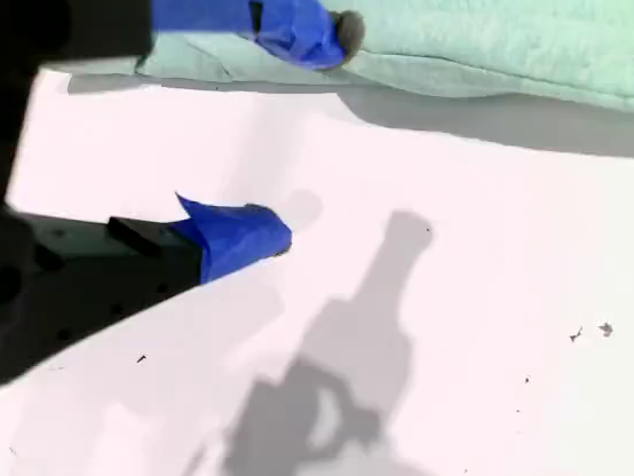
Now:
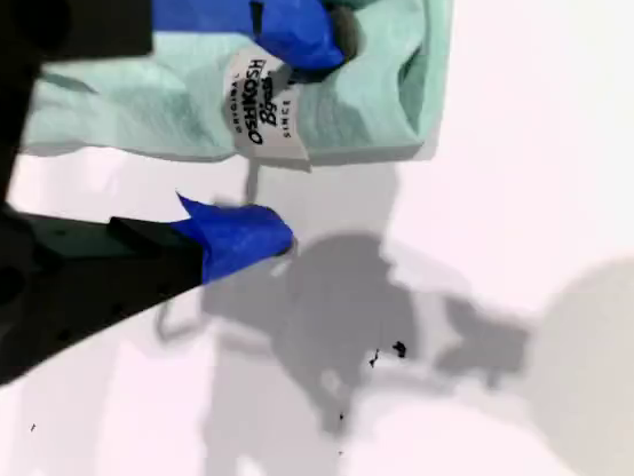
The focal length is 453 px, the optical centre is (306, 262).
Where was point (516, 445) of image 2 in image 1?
out of view
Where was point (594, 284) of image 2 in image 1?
out of view
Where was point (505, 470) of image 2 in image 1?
out of view
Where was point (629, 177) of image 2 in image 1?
out of view
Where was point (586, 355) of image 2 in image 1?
out of view
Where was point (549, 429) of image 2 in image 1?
out of view
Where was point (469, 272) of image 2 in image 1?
out of view
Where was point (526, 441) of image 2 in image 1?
out of view
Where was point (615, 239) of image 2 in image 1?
out of view
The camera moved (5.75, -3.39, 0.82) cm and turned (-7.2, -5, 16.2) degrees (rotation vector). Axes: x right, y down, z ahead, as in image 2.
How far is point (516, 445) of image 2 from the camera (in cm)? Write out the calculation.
In image 1: out of view, so can't triangulate
Depth ~ 7.5 cm
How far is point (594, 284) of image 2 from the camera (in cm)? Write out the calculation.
In image 1: out of view, so can't triangulate
Depth ~ 6.5 cm
